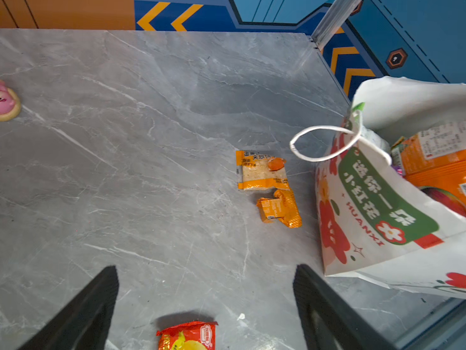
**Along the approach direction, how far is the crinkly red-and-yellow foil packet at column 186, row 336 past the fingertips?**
0.091 metres more.

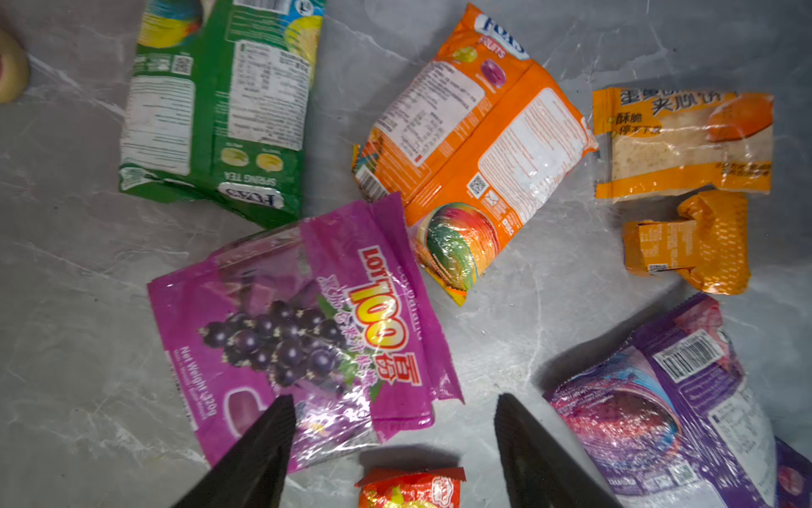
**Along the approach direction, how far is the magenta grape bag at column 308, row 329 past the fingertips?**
0.070 metres more.

